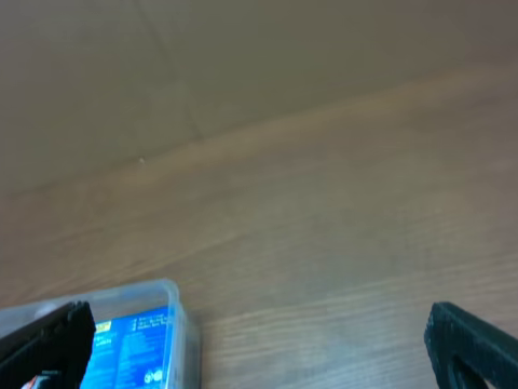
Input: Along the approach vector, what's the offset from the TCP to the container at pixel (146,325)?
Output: 20.3 cm
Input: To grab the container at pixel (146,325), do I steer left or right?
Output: Left
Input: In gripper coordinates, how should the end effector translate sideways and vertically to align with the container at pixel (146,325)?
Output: Left: 11.5 cm, down: 20.7 cm
